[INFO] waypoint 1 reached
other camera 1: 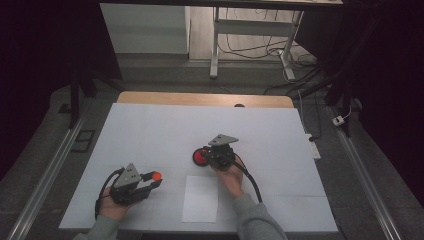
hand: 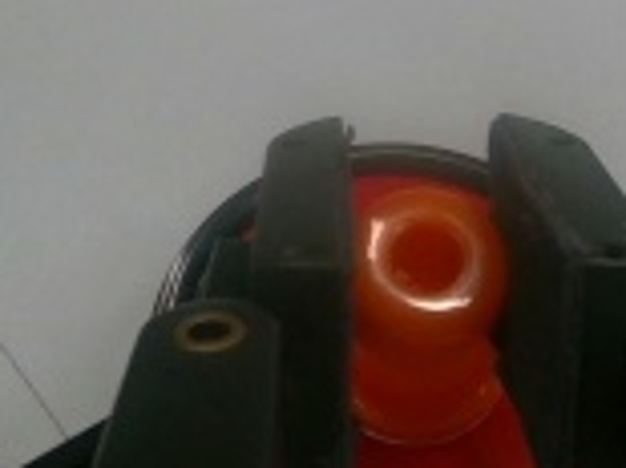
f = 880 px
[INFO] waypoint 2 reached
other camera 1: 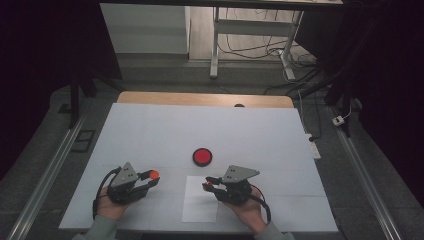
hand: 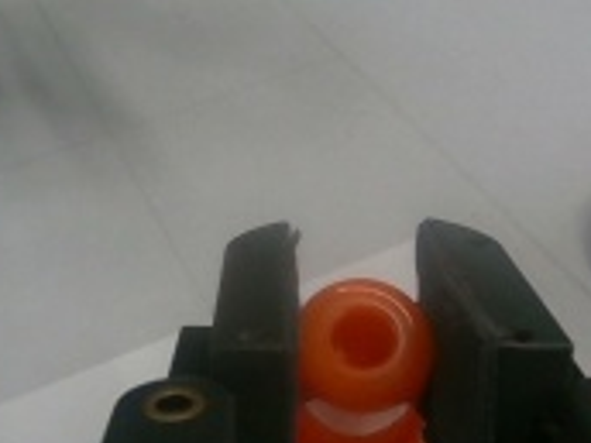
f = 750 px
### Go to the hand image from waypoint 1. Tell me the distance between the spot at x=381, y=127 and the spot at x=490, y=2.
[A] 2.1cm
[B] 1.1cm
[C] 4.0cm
[C] 4.0cm

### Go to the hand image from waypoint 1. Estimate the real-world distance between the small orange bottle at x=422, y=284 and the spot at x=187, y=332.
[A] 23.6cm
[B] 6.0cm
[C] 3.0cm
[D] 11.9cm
[C] 3.0cm

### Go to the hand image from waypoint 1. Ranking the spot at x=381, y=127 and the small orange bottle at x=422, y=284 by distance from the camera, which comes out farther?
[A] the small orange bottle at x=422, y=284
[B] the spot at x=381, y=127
[B] the spot at x=381, y=127

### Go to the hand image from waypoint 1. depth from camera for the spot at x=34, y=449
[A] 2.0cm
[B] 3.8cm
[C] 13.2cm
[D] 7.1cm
[C] 13.2cm

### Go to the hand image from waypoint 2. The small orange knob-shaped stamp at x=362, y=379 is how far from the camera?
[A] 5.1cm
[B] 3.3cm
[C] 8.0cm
[C] 8.0cm

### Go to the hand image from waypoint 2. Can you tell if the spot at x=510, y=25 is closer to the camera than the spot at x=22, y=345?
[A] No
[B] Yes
[A] No

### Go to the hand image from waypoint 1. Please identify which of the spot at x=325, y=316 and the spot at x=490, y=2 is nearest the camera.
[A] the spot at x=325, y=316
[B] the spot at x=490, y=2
[A] the spot at x=325, y=316

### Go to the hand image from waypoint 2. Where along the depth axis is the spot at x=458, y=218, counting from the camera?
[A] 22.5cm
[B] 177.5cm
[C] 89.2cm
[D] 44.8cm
[A] 22.5cm

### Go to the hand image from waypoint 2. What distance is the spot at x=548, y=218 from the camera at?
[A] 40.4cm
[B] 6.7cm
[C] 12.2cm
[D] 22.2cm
[D] 22.2cm

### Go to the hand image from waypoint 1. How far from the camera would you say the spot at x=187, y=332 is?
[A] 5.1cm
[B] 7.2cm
[B] 7.2cm

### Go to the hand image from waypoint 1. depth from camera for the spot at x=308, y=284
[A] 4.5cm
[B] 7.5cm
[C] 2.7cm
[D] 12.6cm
[B] 7.5cm

